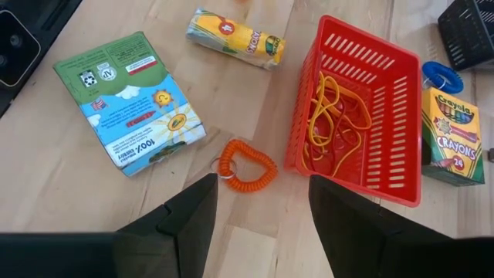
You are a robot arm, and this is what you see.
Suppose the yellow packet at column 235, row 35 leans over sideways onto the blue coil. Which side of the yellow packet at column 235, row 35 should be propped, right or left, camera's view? Right.
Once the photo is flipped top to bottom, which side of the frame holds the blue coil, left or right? Right.
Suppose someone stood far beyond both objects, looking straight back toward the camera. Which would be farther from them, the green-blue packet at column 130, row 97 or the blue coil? The green-blue packet.
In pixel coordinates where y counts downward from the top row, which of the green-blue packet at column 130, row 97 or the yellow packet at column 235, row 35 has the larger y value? The green-blue packet.
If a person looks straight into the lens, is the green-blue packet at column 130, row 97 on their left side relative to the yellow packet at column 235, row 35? No.
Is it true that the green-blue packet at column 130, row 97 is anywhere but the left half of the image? No.
